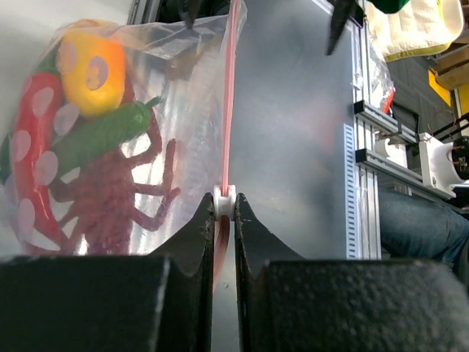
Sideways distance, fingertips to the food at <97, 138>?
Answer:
11.2 centimetres to the left
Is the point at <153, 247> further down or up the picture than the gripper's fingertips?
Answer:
down
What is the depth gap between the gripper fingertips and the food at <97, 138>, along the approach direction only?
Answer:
10.9 centimetres
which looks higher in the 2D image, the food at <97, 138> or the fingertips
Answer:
the food at <97, 138>
